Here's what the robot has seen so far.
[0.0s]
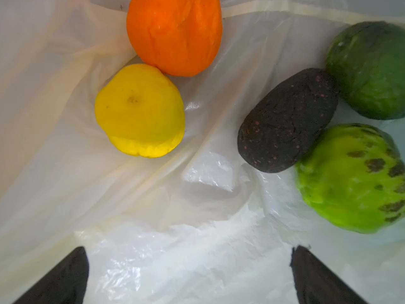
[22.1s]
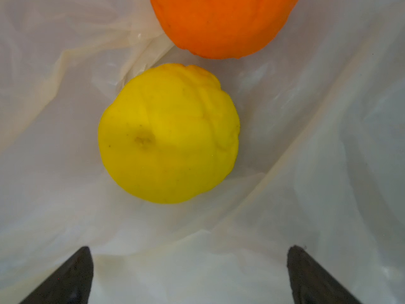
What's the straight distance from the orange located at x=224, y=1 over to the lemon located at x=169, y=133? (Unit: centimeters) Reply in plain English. The distance is about 5.4 centimeters.
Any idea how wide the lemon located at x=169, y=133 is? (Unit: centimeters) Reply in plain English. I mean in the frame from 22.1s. It measures about 6.8 centimeters.
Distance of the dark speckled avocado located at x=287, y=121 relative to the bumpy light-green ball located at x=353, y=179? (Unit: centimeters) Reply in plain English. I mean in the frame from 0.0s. My estimate is 5.6 centimeters.
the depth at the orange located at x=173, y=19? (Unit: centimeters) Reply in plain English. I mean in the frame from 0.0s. Around 14.0 centimeters.
